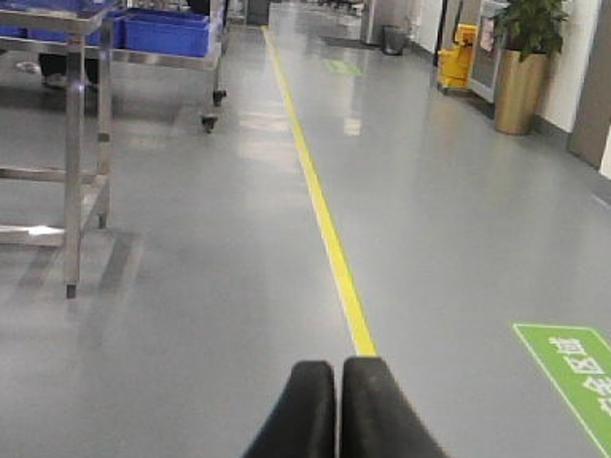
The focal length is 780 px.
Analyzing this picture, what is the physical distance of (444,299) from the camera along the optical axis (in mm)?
2475

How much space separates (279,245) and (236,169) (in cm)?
91.5

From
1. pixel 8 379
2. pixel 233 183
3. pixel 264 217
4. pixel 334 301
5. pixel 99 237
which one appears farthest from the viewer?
pixel 233 183

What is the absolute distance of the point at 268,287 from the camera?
241.6 centimetres

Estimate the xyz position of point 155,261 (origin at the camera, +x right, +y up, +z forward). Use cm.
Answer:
(-47.1, -10.3, 251.1)

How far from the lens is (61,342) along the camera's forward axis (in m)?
1.994

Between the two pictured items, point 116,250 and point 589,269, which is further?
point 589,269

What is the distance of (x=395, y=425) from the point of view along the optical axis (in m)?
0.095

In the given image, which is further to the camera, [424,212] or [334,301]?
[424,212]

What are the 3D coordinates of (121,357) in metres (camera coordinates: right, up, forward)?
(-0.446, -0.313, 1.954)

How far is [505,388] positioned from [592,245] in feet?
4.406

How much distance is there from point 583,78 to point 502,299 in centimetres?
248.8

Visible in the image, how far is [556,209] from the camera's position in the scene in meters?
3.532

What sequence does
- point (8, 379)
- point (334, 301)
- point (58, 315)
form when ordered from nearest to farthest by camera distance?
point (8, 379) < point (58, 315) < point (334, 301)

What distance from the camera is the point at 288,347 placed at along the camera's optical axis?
208.0cm

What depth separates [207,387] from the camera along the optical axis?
6.123 feet

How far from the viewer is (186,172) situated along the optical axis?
3447 mm

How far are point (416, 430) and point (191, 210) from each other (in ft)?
9.598

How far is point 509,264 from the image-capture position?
2829 millimetres

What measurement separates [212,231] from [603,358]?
53.70 inches

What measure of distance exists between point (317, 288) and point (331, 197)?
36.56 inches

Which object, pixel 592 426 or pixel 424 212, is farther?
pixel 424 212

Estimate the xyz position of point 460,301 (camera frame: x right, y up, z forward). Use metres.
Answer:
(0.494, -0.230, 2.476)
